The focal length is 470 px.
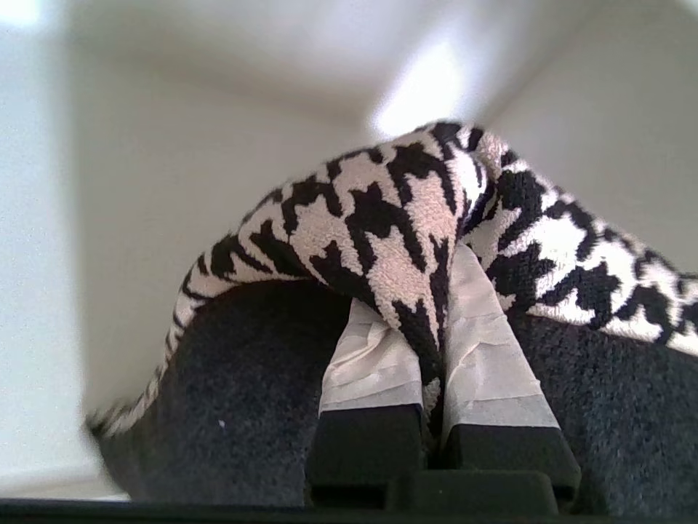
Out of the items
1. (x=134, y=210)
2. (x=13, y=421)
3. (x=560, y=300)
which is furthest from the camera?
(x=134, y=210)

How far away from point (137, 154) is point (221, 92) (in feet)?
0.40

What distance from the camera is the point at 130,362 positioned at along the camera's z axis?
0.45 metres

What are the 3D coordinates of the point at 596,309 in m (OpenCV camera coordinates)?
(0.075, 0.015, 0.140)

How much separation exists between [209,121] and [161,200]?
0.12 metres

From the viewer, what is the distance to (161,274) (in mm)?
504

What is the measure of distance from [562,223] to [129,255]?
1.513 feet

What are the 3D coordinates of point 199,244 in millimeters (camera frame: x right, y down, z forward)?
(-167, -19, 541)

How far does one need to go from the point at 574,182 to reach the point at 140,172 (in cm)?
56.2

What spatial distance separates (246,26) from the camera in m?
0.51

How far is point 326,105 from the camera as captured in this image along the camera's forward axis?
2.066ft

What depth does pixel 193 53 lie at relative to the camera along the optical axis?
530 mm

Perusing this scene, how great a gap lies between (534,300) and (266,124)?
0.54 meters

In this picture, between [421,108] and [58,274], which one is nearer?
[58,274]

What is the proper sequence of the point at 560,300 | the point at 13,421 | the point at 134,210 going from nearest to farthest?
the point at 560,300 < the point at 13,421 < the point at 134,210

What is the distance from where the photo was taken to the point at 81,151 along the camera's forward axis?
0.52m

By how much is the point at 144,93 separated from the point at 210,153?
0.10m

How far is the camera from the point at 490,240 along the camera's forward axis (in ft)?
0.47

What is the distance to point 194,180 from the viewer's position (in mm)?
581

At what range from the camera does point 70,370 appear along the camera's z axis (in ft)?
1.38

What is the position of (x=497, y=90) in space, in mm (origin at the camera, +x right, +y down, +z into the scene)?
(212, -244, 667)

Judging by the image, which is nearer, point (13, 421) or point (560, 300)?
point (560, 300)
